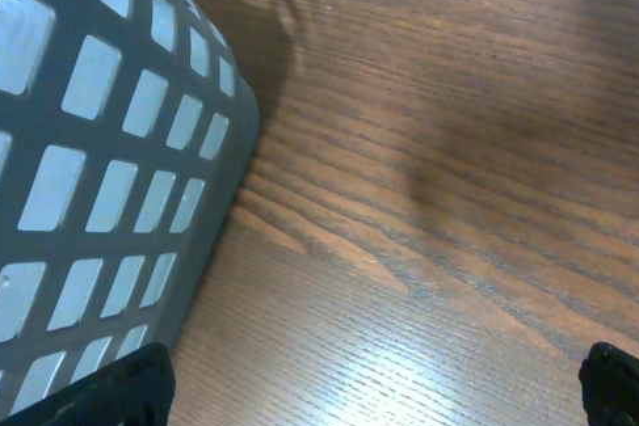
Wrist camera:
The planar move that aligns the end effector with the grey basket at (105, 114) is 77 mm left and 45 mm up.
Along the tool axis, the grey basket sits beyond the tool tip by 53 mm.
